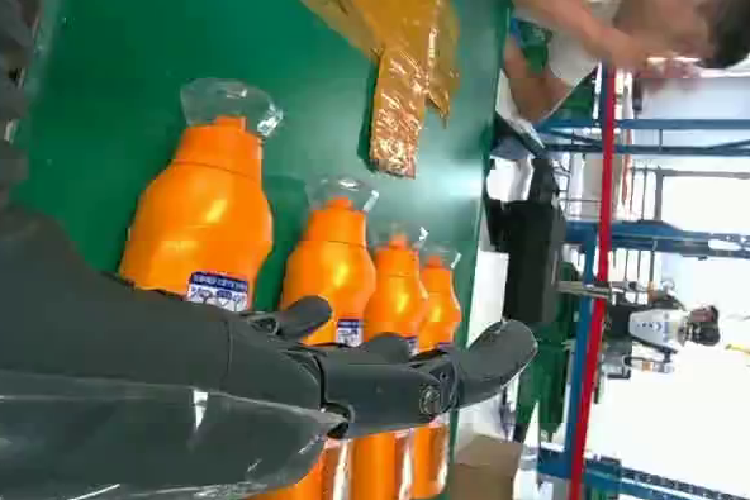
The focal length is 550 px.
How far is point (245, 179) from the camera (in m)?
0.337
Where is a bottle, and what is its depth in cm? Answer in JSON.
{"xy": [199, 238], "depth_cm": 30.8}
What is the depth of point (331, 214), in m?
0.469
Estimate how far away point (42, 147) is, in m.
0.268
